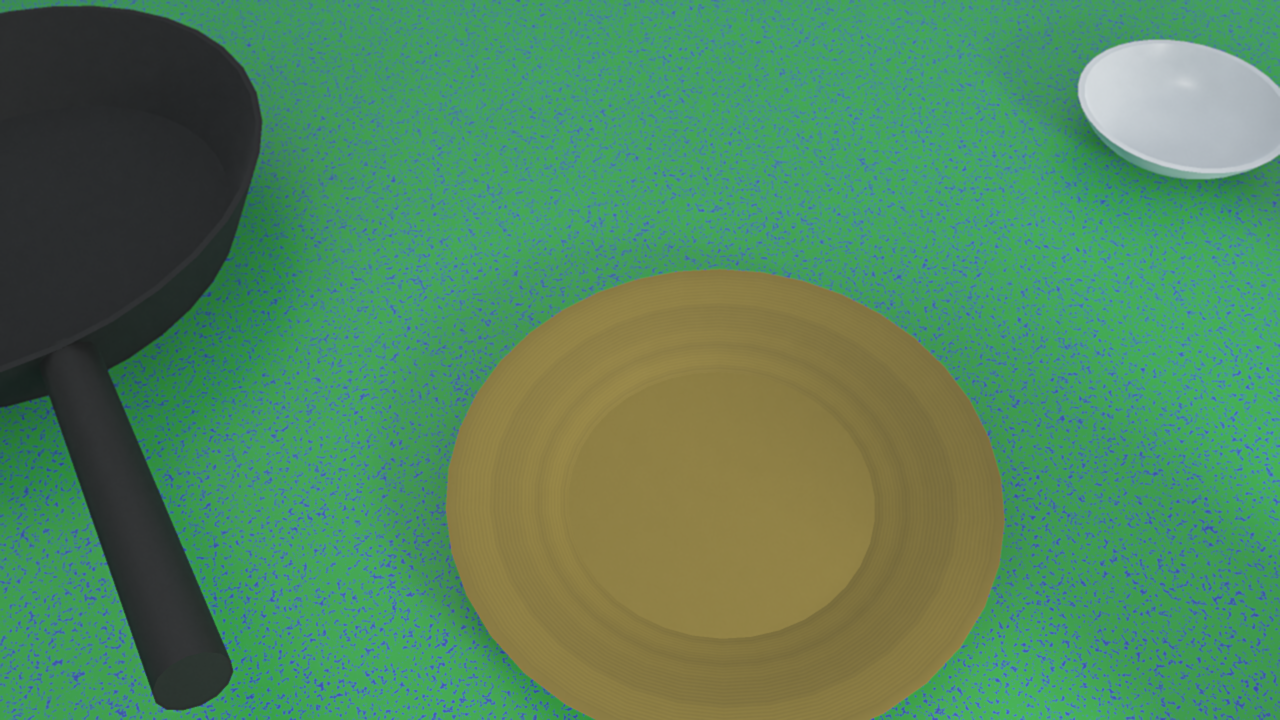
Distance of the bowl at (1182, 108) from camera < 220 millimeters?
Nope
closer to camera: point (610, 305) or point (493, 576)?
I'd say point (493, 576).
What depth does the camera see point (485, 664) at?
Depth: 377 millimeters.
